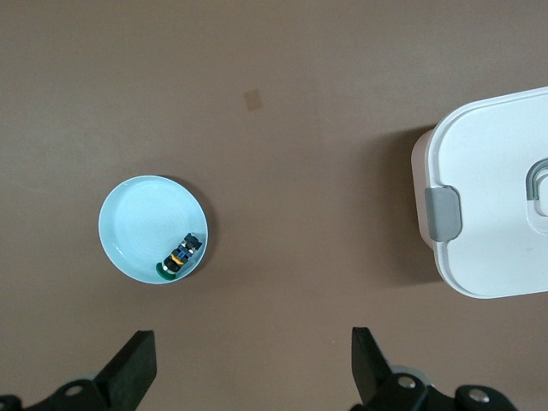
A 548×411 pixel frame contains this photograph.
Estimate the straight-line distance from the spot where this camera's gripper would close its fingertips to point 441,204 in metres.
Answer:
0.306

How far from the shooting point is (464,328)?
573mm

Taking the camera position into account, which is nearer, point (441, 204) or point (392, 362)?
point (441, 204)

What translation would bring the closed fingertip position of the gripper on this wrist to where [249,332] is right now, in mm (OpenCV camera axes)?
(-39, 160, 431)

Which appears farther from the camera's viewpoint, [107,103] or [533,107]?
[107,103]

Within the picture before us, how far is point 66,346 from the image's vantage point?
621mm

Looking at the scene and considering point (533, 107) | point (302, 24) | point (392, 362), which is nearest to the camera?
point (533, 107)

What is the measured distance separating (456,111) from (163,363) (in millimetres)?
624

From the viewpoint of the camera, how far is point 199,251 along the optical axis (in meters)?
0.560

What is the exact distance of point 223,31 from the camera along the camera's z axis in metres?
0.509

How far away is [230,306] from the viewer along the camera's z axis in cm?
58.8

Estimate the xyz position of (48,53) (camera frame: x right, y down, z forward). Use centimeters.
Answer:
(-36.8, -25.1, 53.0)

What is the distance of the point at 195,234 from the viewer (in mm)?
564

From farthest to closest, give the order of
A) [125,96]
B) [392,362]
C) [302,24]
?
[392,362]
[125,96]
[302,24]

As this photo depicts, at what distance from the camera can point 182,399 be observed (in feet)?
2.058

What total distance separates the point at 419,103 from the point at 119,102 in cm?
47.8

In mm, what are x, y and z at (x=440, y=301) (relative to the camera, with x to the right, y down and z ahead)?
(281, 159, 567)

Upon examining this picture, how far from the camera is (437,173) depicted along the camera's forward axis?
1.252 ft

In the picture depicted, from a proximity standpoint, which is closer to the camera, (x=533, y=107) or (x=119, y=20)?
(x=533, y=107)

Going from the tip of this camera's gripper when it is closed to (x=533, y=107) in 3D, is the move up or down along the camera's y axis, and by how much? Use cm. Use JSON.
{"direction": "up", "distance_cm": 17.4}

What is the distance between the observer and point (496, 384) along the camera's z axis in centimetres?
58.8

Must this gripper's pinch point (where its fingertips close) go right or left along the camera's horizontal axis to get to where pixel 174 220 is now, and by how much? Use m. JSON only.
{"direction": "left", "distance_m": 0.164}

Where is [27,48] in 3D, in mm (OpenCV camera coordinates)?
(-401, -259, 530)

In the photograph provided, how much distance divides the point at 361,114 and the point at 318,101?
71 mm

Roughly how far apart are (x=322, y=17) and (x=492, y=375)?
0.671m

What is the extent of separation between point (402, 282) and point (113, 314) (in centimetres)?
51.9

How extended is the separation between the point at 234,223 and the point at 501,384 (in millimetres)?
555
